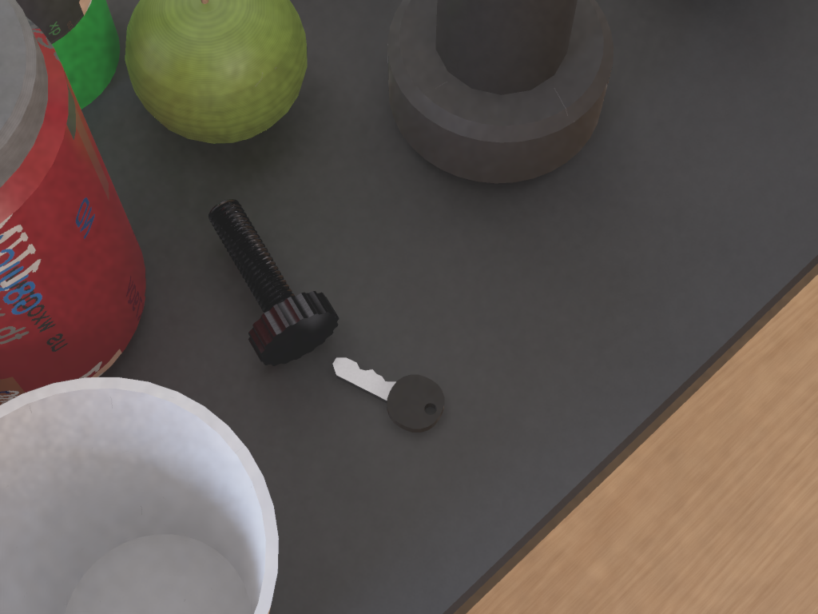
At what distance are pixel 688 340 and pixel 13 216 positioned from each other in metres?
0.223

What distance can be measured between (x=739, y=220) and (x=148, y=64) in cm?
20.9

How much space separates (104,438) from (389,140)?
0.556ft

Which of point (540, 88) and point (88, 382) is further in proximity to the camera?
point (540, 88)

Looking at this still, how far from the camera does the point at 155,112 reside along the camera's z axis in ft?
1.384

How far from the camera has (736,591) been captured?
3.258ft

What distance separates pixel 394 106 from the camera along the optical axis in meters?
0.442

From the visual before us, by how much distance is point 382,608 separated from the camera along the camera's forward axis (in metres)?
0.383

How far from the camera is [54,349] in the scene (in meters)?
0.374

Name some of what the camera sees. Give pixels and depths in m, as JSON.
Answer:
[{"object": "bolt", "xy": [283, 312], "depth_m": 0.392}]

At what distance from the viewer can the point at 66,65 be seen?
43.3 cm

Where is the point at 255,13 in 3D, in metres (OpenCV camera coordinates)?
(-0.050, -0.095, 0.408)

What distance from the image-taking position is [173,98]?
410 mm

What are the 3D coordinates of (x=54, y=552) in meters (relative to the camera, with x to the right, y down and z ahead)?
(-0.102, 0.071, 0.362)

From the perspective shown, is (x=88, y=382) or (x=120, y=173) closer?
(x=88, y=382)

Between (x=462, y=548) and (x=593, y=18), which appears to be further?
(x=593, y=18)

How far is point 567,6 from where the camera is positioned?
1.273ft

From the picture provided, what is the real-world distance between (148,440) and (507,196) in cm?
16.9
